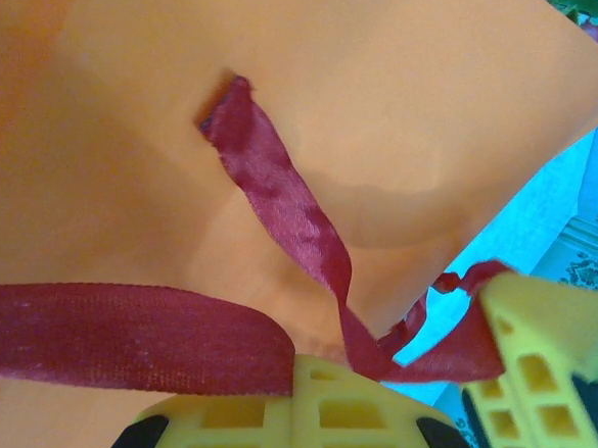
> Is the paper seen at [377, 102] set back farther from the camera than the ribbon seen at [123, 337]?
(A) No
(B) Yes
B
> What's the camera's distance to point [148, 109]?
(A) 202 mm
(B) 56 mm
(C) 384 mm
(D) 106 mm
D
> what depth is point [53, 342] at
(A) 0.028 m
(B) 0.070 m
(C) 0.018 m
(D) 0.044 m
B
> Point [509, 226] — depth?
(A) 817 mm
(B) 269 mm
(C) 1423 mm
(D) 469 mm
D
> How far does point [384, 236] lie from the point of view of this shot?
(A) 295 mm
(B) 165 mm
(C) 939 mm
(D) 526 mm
B
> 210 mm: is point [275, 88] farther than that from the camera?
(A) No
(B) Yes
A
